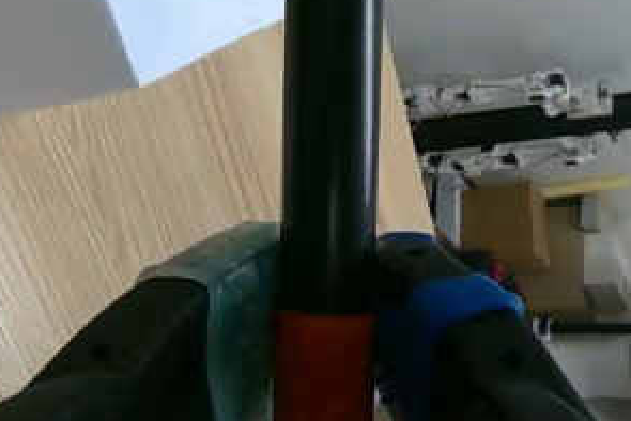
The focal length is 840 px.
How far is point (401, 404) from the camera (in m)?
0.102
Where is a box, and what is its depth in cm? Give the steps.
Position in the image: (503, 214)
Opposite edges: (498, 186), (507, 271)
Apparent size = √((507 - 498)² + (271 - 186)²) = 85 px
Physical size ≈ 25.3 cm
Distance from the camera = focal length × physical size / apparent size = 840 × 25.3 / 85 = 250.0 cm
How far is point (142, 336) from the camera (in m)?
0.087
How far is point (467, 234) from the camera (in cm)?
244.8
